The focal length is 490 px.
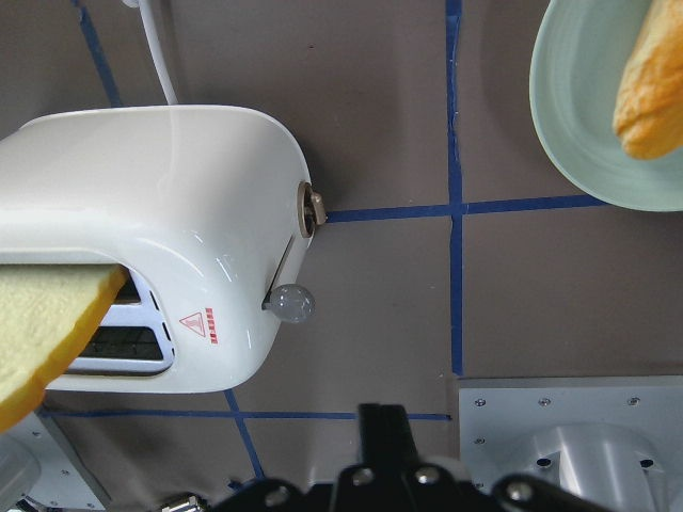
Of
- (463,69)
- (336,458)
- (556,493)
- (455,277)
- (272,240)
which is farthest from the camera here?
(336,458)

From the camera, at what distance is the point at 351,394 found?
1.678 feet

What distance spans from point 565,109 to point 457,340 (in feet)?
0.735

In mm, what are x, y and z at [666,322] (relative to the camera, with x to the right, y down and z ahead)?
(269, 59, 415)

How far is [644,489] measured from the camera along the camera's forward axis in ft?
1.467

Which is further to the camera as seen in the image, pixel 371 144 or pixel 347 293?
pixel 347 293

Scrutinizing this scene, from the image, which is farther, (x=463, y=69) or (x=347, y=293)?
(x=347, y=293)

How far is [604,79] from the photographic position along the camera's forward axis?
0.310 meters

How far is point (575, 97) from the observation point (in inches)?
12.45

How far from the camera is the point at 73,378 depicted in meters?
0.293

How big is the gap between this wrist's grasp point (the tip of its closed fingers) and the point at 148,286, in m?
0.144

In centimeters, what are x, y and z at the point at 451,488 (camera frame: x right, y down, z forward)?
(2.3, 5.2, 10.9)

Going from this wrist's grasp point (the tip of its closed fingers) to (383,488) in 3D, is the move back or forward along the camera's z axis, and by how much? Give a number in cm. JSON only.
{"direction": "back", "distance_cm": 5.0}

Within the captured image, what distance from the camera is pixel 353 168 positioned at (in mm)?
370

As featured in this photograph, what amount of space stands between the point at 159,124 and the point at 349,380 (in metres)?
0.305

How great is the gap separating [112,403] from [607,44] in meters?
0.592

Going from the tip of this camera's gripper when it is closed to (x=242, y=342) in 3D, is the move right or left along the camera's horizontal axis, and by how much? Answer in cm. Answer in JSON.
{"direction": "left", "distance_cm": 6.6}

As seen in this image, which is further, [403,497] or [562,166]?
[562,166]

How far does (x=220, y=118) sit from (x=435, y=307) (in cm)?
23.9

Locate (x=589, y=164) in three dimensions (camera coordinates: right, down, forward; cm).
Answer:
(16.4, -6.0, 33.3)

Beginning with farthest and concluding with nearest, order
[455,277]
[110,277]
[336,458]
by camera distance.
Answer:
[336,458] > [455,277] > [110,277]

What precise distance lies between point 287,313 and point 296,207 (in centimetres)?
9.1

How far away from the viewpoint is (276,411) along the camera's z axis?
0.541m

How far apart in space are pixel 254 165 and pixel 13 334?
5.84 inches

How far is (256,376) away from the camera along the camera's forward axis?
513 mm

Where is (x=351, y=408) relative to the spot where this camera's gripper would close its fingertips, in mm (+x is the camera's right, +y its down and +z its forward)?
(-7, 105, 364)

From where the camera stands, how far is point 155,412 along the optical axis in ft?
1.866
